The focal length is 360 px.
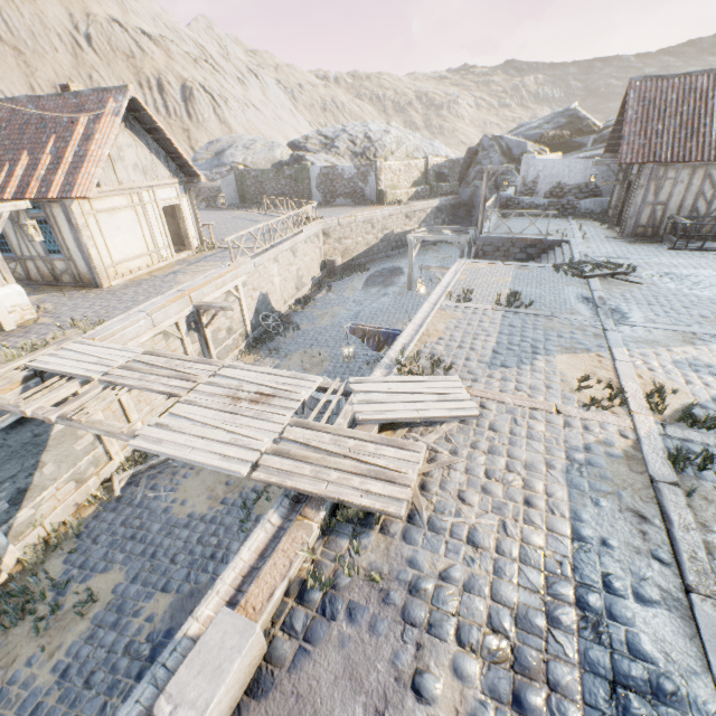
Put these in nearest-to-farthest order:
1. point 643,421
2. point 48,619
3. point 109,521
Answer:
point 643,421 → point 48,619 → point 109,521

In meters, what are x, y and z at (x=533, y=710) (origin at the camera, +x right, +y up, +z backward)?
(1.35, -2.73, -2.77)

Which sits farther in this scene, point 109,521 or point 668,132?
point 668,132

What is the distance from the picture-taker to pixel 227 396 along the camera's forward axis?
6176mm

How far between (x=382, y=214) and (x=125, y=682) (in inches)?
1023

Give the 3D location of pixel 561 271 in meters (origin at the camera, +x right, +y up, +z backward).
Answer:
(6.96, 2.97, -12.27)

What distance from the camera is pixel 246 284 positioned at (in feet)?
49.5

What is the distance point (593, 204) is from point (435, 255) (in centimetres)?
1029

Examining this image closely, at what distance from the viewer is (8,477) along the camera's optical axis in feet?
23.7

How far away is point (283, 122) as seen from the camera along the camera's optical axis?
77.6 meters

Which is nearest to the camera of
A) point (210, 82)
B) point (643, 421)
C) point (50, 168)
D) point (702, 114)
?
point (643, 421)

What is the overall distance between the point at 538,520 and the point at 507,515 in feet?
1.12

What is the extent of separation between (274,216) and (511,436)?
25.2 metres

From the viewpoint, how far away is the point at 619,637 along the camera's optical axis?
10.4 ft

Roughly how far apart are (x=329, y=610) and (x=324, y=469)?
157 cm

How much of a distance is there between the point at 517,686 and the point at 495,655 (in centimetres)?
24

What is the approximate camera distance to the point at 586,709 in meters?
2.76

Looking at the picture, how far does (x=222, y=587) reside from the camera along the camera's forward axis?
361 centimetres

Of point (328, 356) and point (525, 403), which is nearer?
point (525, 403)

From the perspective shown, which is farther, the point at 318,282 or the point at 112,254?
the point at 318,282

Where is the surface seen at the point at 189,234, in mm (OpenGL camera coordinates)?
(-7753, 5692, -16484)

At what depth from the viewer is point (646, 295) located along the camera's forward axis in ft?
32.7

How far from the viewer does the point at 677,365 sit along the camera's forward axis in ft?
22.5
